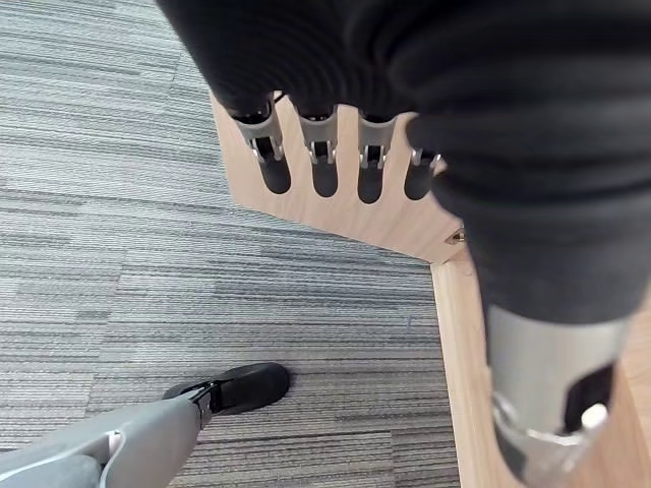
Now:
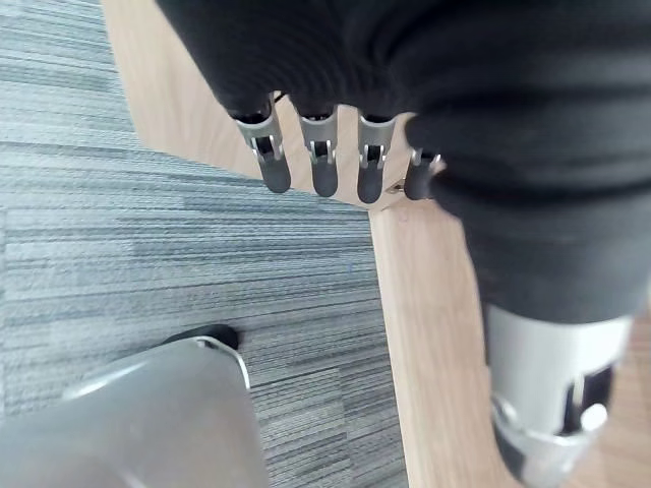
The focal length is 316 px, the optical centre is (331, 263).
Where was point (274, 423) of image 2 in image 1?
[315, 484]
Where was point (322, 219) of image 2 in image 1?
[382, 270]
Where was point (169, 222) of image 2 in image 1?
[246, 266]
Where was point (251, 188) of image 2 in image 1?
[319, 240]
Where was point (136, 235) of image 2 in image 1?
[219, 275]
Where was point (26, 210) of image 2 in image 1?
[141, 250]
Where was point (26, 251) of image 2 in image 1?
[134, 282]
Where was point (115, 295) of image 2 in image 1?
[192, 325]
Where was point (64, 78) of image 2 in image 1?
[187, 155]
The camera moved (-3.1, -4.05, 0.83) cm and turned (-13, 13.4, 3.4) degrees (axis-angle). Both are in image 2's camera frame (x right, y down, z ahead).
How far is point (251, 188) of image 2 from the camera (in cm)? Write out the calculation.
Match in image 1: (319, 240)
Lens distortion: small
Corrected for the turn = (319, 240) rotated by (13, -13.4, -3.4) degrees = (237, 166)
Parallax in y = 166 − 188 = -22 px
Pixels from centre = 166 − 263 = -97 px
Depth = (focal length × move down − pixels from centre × move ahead) ÷ parallax = (316 × (-4.05) − (-97) × 0.83) ÷ (-22) = (-1279.8 − (-80.51)) ÷ (-22) = -1199.29 ÷ (-22) = 54.5 cm
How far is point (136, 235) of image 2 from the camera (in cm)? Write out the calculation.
Match in image 1: (219, 275)
Lens distortion: small
Corrected for the turn = (219, 275) rotated by (13, -13.4, -3.4) degrees = (122, 209)
Parallax in y = 209 − 235 = -26 px
Pixels from centre = 209 − 263 = -54 px
Depth = (focal length × move down − pixels from centre × move ahead) ÷ parallax = (316 × (-4.05) − (-54) × 0.83) ÷ (-26) = (-1279.8 − (-44.82)) ÷ (-26) = -1234.98 ÷ (-26) = 47.5 cm
